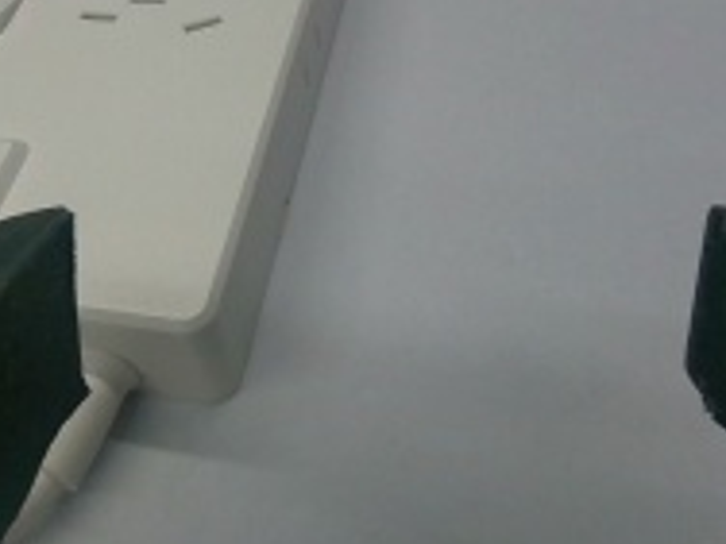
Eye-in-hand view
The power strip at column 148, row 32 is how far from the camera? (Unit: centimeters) Around 16.7 cm.
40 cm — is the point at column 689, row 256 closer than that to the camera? Yes
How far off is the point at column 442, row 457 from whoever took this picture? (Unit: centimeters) The depth is 14.2 cm.
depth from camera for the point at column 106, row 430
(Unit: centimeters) 13.7 cm.
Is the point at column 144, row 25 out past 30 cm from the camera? No
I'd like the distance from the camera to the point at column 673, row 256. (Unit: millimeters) Somewhere near 164 mm.
